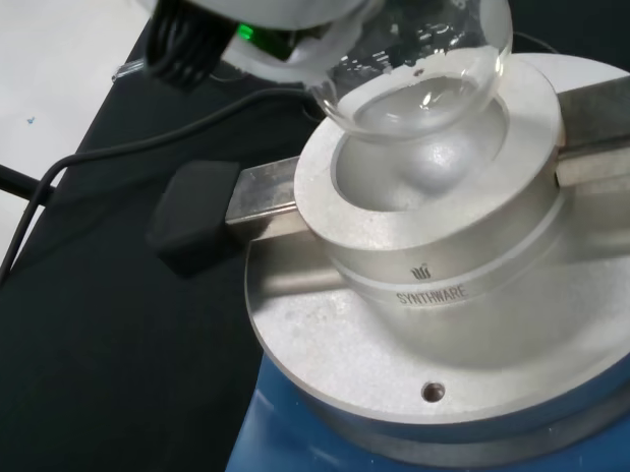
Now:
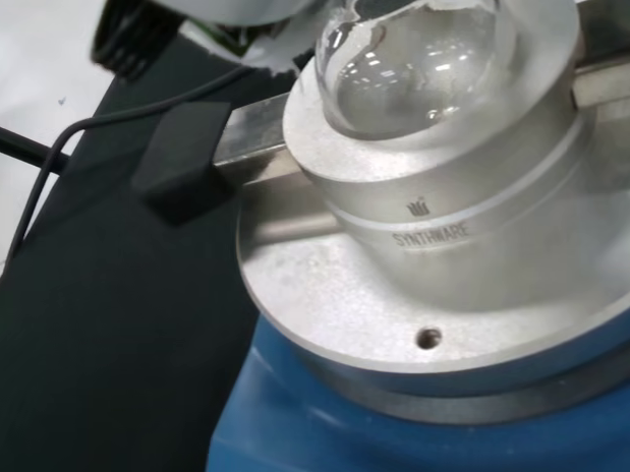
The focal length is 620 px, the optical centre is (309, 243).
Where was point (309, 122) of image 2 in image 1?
[319, 190]
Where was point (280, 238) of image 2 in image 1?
[288, 291]
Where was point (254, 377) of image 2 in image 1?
[260, 420]
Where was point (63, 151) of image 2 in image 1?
[51, 184]
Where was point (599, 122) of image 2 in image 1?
[578, 197]
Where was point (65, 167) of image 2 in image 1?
[51, 199]
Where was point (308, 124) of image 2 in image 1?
[318, 191]
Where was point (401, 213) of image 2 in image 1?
[406, 276]
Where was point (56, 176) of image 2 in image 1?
[42, 208]
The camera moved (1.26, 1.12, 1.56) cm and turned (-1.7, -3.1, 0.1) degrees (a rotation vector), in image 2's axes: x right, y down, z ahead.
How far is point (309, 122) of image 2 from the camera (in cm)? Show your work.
Match in image 1: (319, 190)
Lens distortion: small
With the camera's turn undone = (319, 190) rotated by (1.7, 3.1, -0.1) degrees = (353, 171)
Disparity in y = 171 - 122 = 49 px
Pixels from centre = 171 - 243 = -72 px
Depth = (focal length × move down - pixels from centre × move ahead) / disparity = (620 × 1.12 - (-72) × 1.56) / 49 = (694.4 - (-112.32)) / 49 = 806.72 / 49 = 16.5 cm
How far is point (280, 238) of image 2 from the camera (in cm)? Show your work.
Match in image 1: (288, 291)
Lens distortion: small
With the camera's turn undone = (288, 291) rotated by (1.7, 3.1, -0.1) degrees = (322, 273)
Disparity in x = 322 - 280 = 42 px
Pixels from centre = 322 - 309 = 13 px
Depth = (focal length × move right - pixels from centre × move ahead) / disparity = (620 × 1.26 - 13 × 1.56) / 42 = (781.2 - 20.28) / 42 = 760.92 / 42 = 18.1 cm
